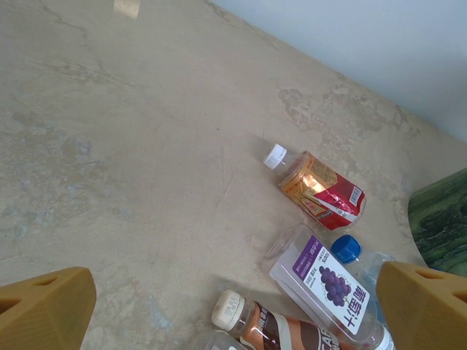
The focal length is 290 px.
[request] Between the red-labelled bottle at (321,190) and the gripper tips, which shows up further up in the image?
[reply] the red-labelled bottle at (321,190)
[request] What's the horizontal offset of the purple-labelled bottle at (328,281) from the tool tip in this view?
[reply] 0.100 m right
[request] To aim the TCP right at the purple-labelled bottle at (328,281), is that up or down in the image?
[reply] down
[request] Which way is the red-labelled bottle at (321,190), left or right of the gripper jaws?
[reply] right
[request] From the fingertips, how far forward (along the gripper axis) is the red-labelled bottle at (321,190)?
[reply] 0.221 m
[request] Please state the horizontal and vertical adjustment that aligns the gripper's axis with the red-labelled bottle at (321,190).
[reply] 0.104 m right / 0.092 m down
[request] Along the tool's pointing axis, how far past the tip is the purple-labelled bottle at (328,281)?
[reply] 0.147 m
